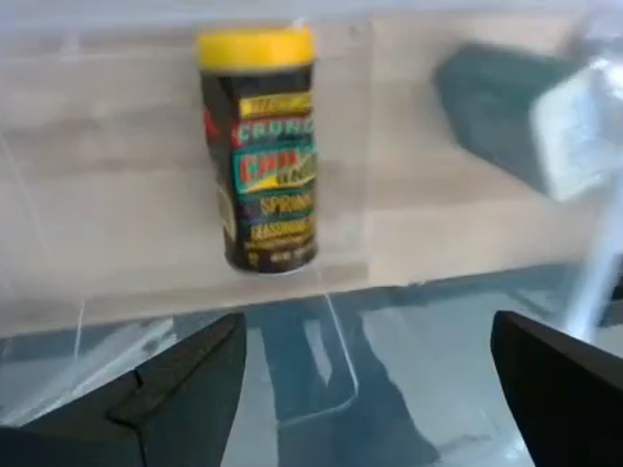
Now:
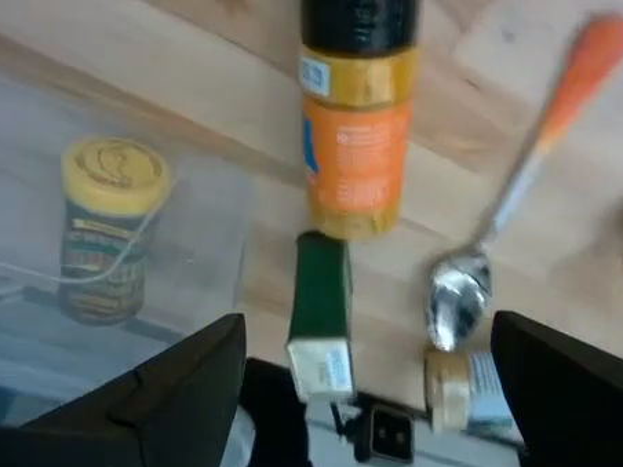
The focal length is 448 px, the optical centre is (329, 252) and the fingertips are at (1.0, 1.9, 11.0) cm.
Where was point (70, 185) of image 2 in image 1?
[222, 49]
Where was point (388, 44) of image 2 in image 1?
out of view
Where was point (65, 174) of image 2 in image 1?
[211, 49]
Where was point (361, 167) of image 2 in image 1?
out of view
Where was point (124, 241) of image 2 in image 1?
[298, 117]
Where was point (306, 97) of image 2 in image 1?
out of view
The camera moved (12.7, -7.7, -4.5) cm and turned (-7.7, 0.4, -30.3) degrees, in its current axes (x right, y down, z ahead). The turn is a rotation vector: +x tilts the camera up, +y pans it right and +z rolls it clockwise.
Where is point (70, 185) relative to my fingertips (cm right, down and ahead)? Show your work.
Match in image 1: (222, 49)
Lens distortion: small
Without the rotation = (222, 49) rotated by (7.7, -0.4, 30.3) degrees = (353, -57)
Parallax in x = 353 - 70 = 283 px
Pixels from centre = 353 - 329 = 24 px
Depth = (focal length * move right - pixels from centre * move ahead) / parallax = (448 * 12.7 - 24 * (-4.5)) / 283 = (5689.6 - (-108)) / 283 = 5797.6 / 283 = 20.5 cm
Right of the camera = (x - centre x) * depth / focal length = (70 - 329) * 20.5 / 448 = -11.9 cm
Down from the camera = (y - centre y) * depth / focal length = (185 - 252) * 20.5 / 448 = -3.1 cm
From the fingertips = (right, down, depth) - fingertips = (-11.9, -3.1, 20.5) - (1.0, 1.9, 11.0) = (-12.9, -5.0, 9.5) cm
If I closed now, would that point be between the fingertips? no
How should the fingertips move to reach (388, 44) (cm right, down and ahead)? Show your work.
Match in image 1: out of view, so can't triangulate
Depth: about 15.4 cm
Right of the camera = (x - centre x) * depth / focal length = (388 - 329) * 15.4 / 448 = 2.0 cm
Down from the camera = (y - centre y) * depth / focal length = (44 - 252) * 15.4 / 448 = -7.2 cm
From the fingertips = (right, down, depth) - fingertips = (2.0, -7.2, 15.4) - (1.0, 1.9, 11.0) = (1.0, -9.1, 4.4) cm
If I closed now, would that point be between the fingertips? no
